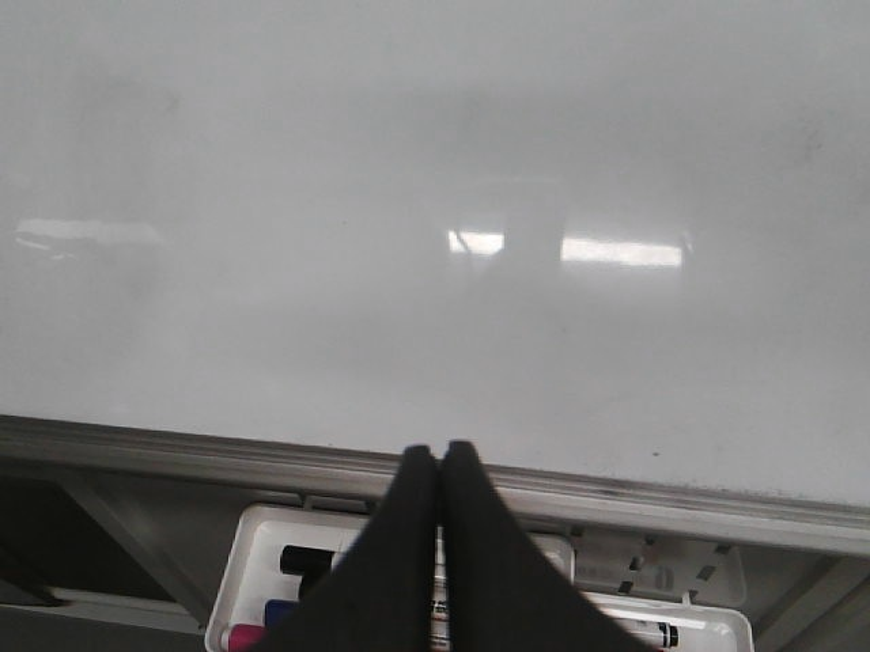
Question: Horizontal alignment with the whiteboard seen at (558, 234) requires moving which way, left or right?
Answer: right

Question: Looking down the gripper's axis, how far ahead of the tips is the whiteboard seen at (558, 234)? Report lengths in inches.
Answer: 5.2

Question: Tell me whether the whiteboard seen at (558, 234) is above or below the gripper axis in the wrist view, and how far. Report lengths in inches.
Answer: up 0.5

